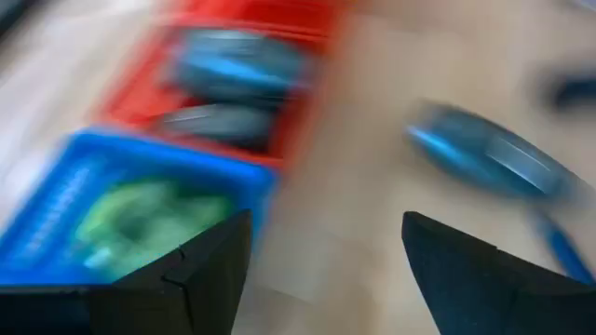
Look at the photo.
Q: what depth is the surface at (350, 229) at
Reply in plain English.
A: Roughly 22.2 cm from the viewpoint.
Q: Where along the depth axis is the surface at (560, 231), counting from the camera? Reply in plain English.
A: The camera is 20.4 cm from the surface at (560, 231).
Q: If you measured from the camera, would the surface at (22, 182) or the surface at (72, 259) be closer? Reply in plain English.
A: the surface at (72, 259)
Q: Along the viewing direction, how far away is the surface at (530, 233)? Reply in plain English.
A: The camera is 20.7 cm from the surface at (530, 233).
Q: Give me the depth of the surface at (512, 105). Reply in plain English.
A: 25.2 cm.
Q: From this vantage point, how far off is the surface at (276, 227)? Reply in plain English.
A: Its depth is about 22.9 cm.
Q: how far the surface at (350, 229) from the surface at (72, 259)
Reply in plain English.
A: My estimate is 20.9 cm.
